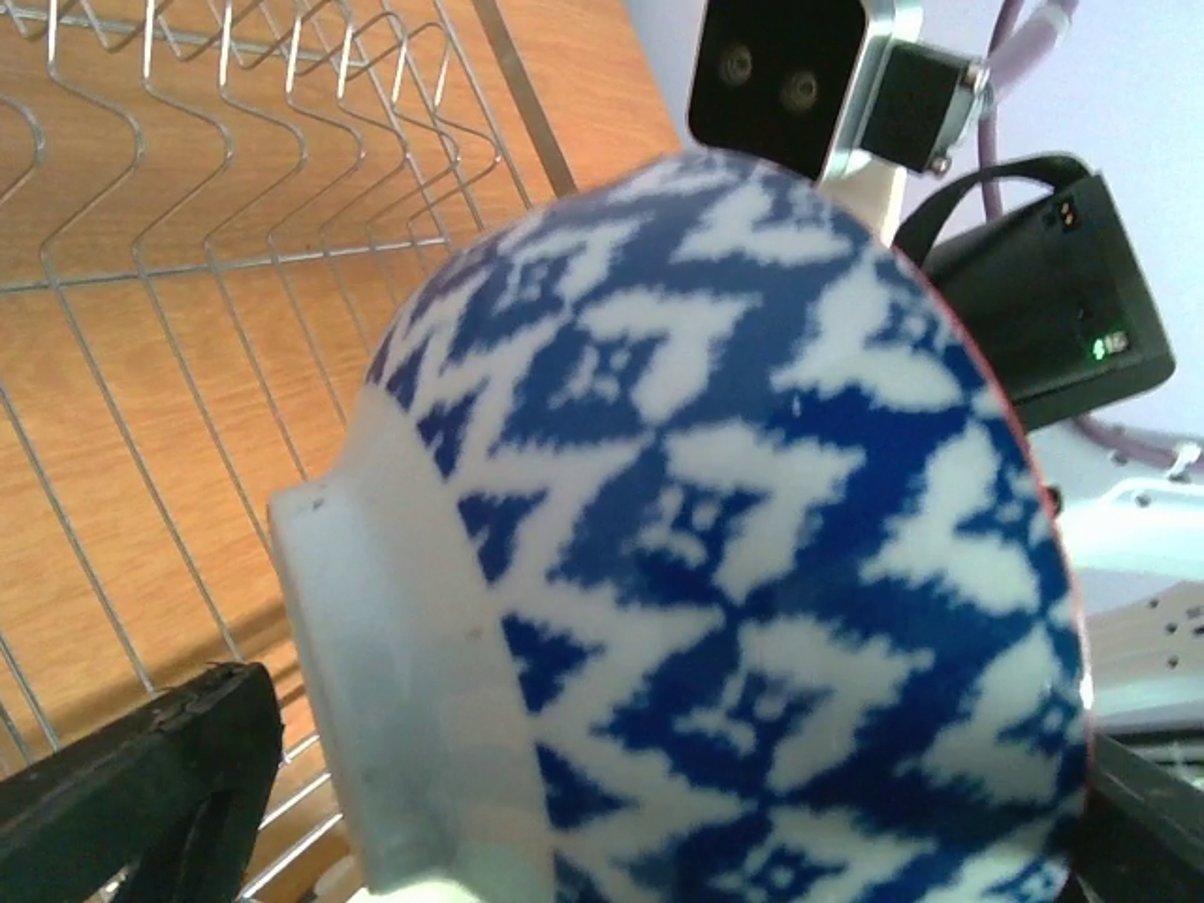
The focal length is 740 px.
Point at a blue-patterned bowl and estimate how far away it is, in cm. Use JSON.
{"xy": [680, 591], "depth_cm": 5.7}
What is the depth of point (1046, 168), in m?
0.210
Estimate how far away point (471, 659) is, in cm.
6.4
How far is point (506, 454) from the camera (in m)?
0.064
